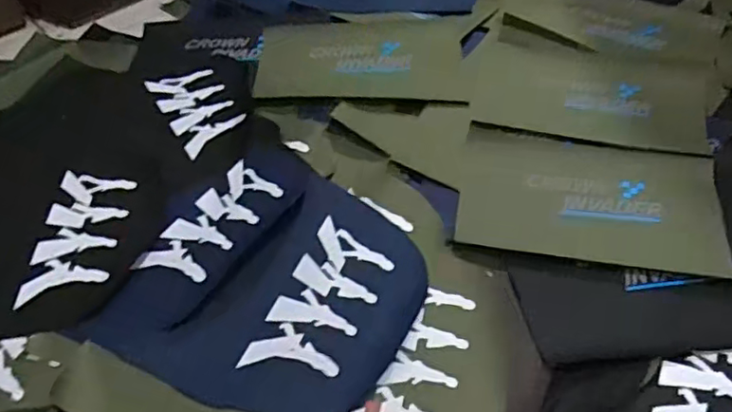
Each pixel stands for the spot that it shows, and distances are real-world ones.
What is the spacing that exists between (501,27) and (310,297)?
566 millimetres

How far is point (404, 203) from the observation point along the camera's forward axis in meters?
0.75

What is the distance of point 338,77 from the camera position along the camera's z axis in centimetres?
90.6

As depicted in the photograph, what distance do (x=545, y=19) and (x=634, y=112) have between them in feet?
0.76

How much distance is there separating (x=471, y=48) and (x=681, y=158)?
34.3cm

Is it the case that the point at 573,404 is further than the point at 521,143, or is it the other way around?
the point at 521,143

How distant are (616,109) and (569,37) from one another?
164 mm

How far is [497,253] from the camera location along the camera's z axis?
0.70 meters

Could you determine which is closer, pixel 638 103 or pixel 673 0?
pixel 638 103

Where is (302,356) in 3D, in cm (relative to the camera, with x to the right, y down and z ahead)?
(-6.5, 15.6, 62.7)

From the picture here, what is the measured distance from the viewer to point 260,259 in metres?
0.69

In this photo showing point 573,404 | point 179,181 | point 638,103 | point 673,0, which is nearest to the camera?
point 573,404

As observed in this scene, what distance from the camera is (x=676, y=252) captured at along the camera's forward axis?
0.70 metres

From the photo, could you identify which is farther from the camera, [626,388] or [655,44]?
[655,44]

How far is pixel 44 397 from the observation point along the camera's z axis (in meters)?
0.58

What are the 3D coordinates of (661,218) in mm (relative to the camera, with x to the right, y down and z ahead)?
(355, 15, 730)

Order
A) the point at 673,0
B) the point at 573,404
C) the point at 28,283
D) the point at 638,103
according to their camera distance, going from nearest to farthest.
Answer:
the point at 573,404 < the point at 28,283 < the point at 638,103 < the point at 673,0

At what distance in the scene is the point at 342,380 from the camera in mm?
613

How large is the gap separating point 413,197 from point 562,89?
30.3cm

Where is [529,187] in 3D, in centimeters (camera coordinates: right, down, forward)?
(20.6, -2.3, 76.5)

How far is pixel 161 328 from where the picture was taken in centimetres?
63.4

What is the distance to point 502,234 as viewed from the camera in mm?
718

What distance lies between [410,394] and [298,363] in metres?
0.12
